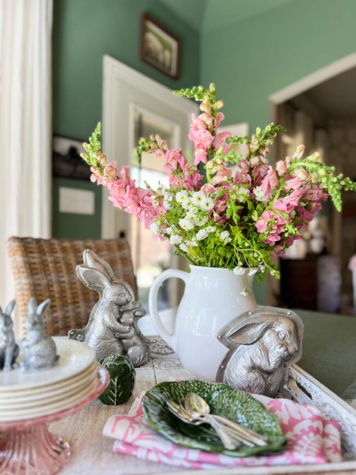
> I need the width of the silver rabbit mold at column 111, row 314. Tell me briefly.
About 5.7 inches across.
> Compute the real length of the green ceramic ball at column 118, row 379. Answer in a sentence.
It's 3.2 inches long.
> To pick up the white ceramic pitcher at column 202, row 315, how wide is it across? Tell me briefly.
Looks like 7.3 inches.
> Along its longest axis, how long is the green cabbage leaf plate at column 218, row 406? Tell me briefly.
About 7.9 inches.
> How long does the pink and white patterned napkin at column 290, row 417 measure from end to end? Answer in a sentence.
I'd put the pink and white patterned napkin at column 290, row 417 at 12.3 inches.
